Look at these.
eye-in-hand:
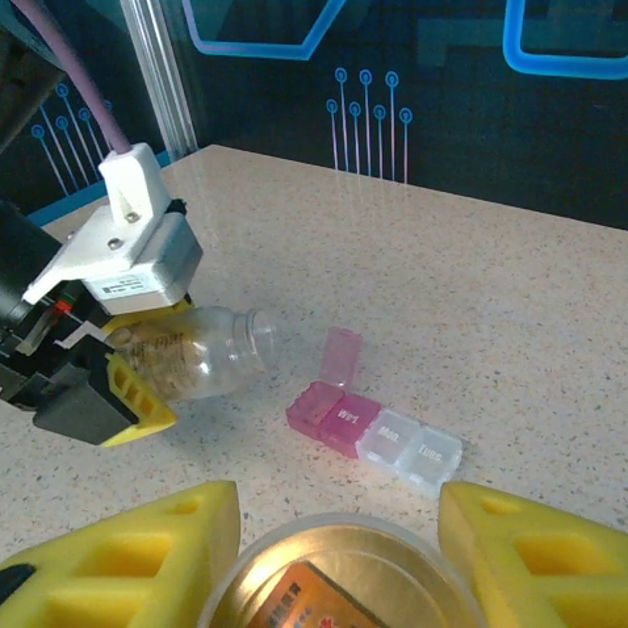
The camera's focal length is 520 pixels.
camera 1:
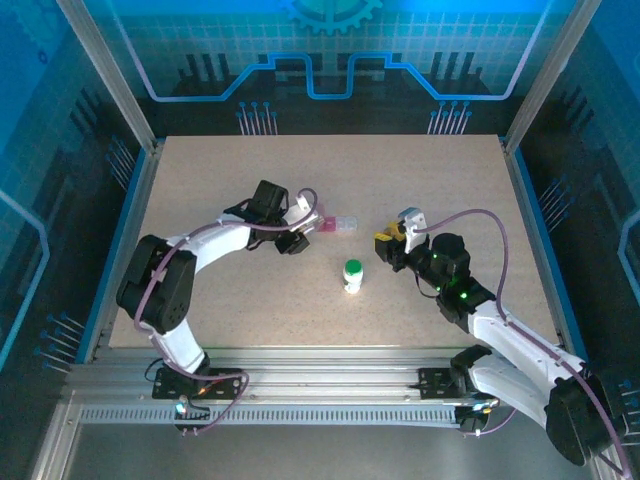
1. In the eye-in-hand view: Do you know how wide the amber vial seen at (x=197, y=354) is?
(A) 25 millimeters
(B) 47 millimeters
B
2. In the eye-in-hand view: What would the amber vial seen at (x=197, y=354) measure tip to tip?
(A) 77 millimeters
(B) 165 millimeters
A
